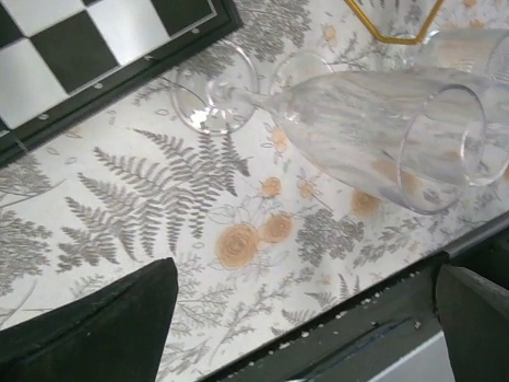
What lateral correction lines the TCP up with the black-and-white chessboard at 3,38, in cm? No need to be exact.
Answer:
left by 16 centimetres
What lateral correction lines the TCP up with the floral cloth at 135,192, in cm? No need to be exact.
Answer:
left by 12 centimetres
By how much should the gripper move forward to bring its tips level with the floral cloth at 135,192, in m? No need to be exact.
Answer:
0.15 metres
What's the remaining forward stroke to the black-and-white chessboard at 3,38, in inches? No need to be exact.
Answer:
6 inches
